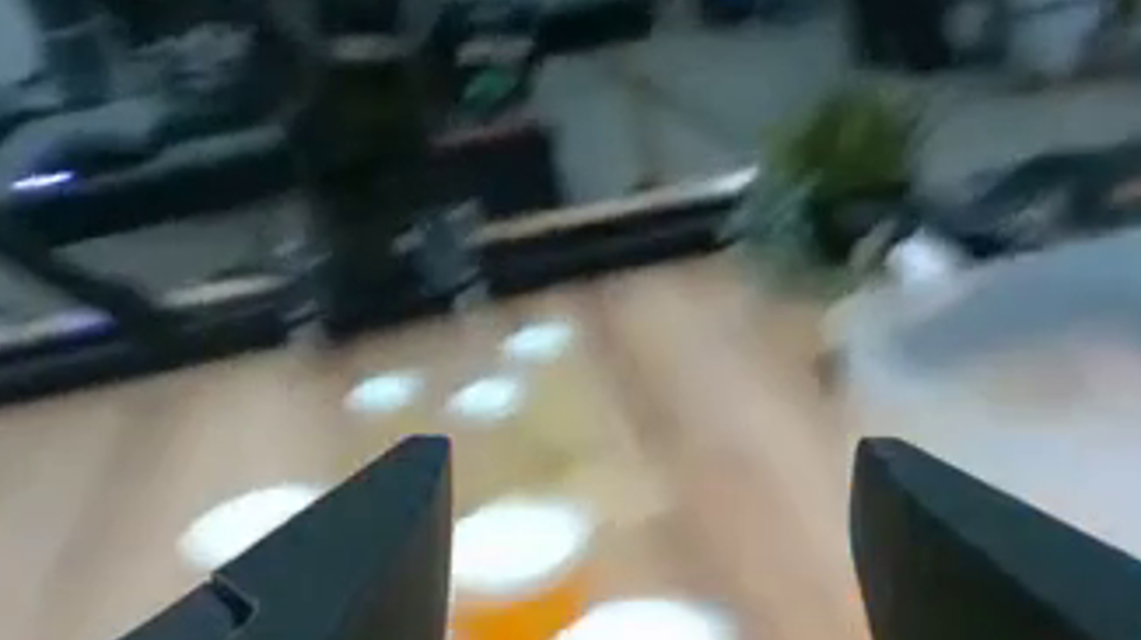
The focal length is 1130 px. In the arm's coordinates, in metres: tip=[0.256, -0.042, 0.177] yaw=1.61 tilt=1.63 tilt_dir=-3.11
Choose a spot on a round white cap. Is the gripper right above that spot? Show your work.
Round white cap: at (523, 536)
Going straight down, the gripper lands: below the picture
Error right in the picture ≈ -0.043 m
Error up in the picture ≈ 0.210 m
Picture right, in the arm's axes = (cos(yaw), sin(yaw)) = (cos(1.61), sin(1.61)) = (-0.039, 0.999)
Picture up, in the arm's axes = (-sin(yaw), cos(yaw)) = (-0.999, -0.039)
Move = error right × picture right + error up × picture up = -0.043 × (-0.039, 0.999) + 0.210 × (-0.999, -0.039) = (-0.208, -0.051) m
Goal = tip + move = (0.256, -0.042) + (-0.208, -0.051) = (0.048, -0.093) m
Distance to move = √((-0.208)² + (-0.051)²) = 0.214 m
Lined up (within 0.02 m)? 0.214 ≥ 0.02, so no
